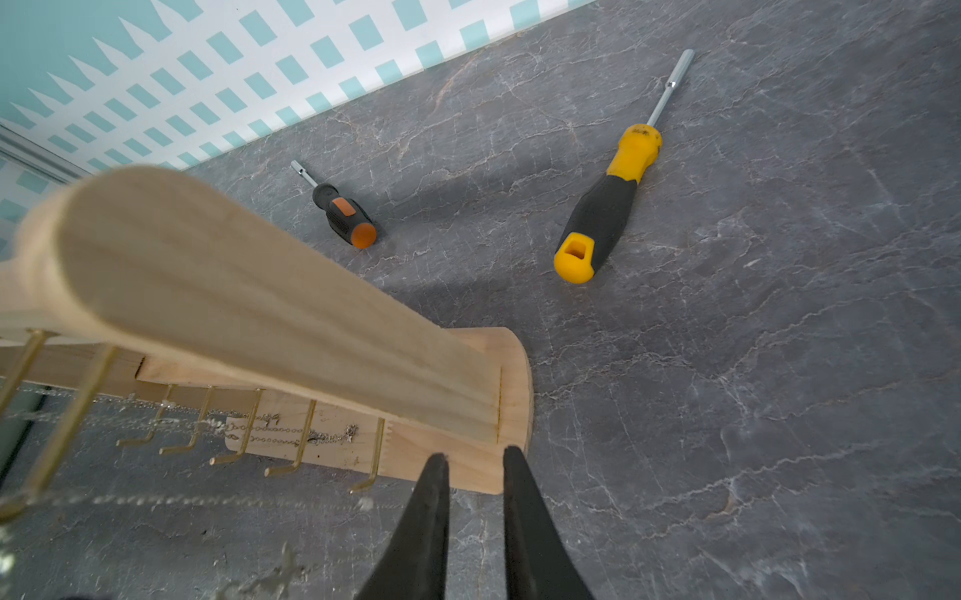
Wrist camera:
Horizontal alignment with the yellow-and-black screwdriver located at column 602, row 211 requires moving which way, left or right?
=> right
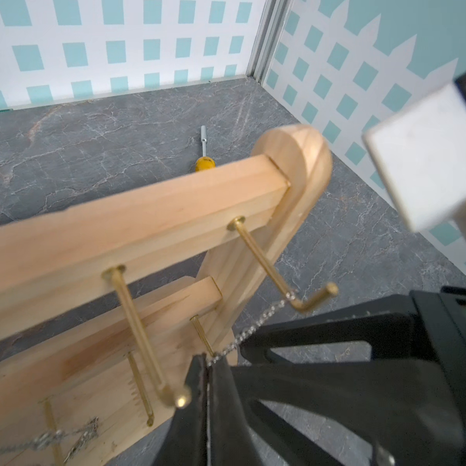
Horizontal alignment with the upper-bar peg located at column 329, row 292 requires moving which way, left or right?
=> right
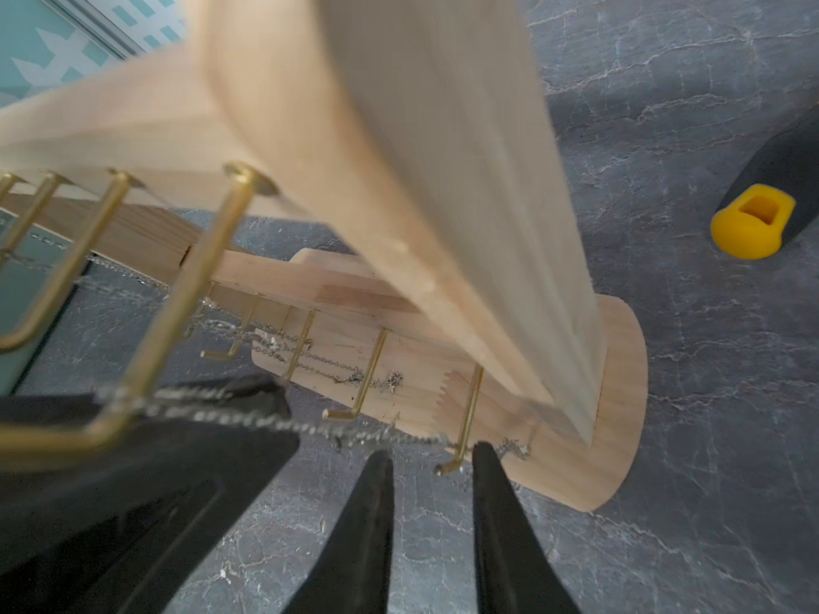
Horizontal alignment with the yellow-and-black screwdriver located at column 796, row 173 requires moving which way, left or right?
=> right
